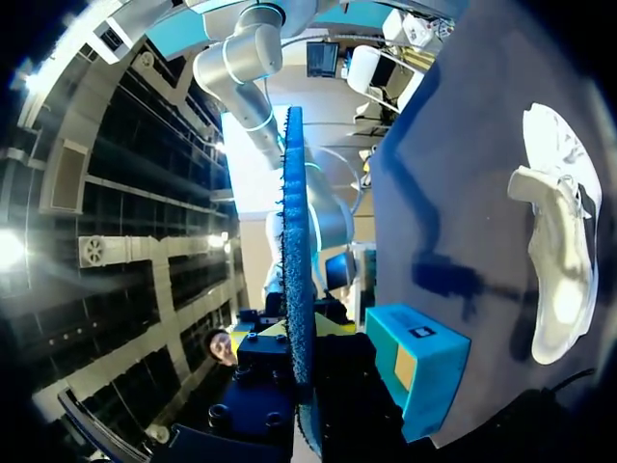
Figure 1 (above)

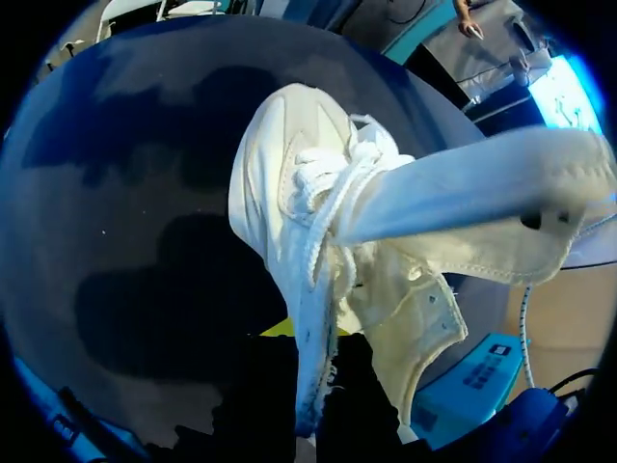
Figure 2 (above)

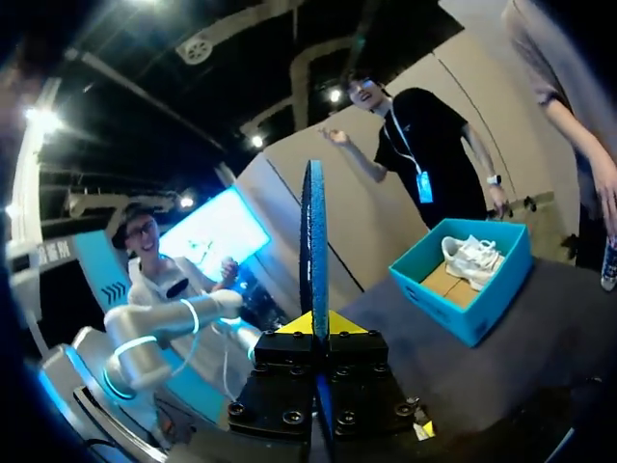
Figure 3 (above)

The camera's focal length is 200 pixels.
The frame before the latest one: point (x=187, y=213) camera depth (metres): 0.15
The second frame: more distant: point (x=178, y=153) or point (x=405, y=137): point (x=405, y=137)
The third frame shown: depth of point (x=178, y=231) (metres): 1.49
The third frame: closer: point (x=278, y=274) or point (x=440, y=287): point (x=440, y=287)
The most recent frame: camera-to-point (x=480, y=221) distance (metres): 0.47
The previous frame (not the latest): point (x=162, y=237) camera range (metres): 0.14
